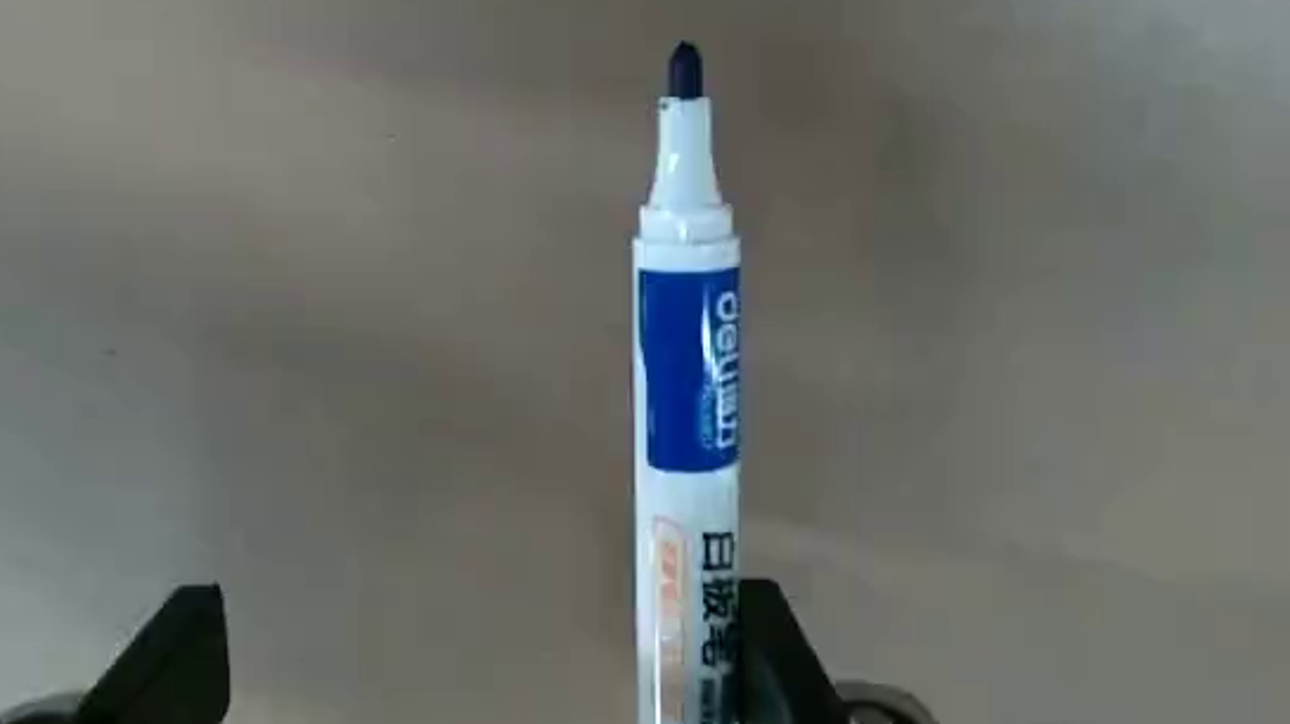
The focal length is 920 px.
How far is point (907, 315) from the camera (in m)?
0.163
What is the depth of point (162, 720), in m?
0.119
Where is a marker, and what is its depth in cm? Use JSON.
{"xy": [687, 301], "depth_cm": 11.4}
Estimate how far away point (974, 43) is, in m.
0.146
